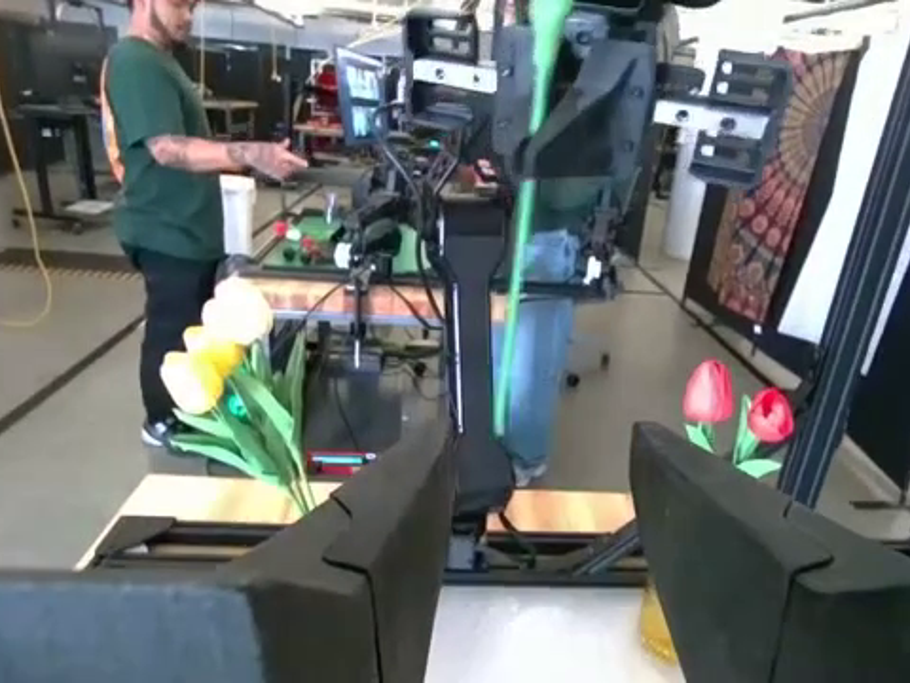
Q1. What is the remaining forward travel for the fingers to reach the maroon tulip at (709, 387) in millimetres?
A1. 357 mm

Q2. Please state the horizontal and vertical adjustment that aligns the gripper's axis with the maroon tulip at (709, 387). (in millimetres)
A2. Right: 163 mm; down: 144 mm

